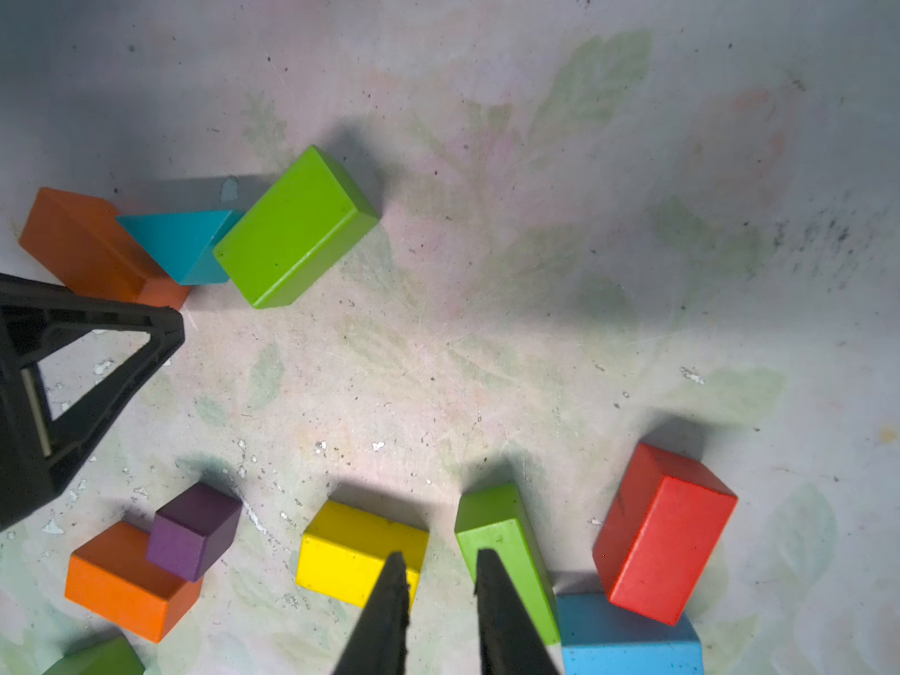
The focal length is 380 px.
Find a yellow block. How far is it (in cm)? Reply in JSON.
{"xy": [350, 556], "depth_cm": 17.8}
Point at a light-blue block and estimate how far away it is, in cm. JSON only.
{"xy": [626, 636], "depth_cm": 17.0}
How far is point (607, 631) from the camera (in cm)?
17.3
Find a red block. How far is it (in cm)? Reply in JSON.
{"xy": [661, 531], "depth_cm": 15.3}
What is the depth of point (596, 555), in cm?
18.5
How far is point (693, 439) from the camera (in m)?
0.173
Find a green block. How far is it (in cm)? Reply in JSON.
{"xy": [502, 526], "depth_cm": 16.3}
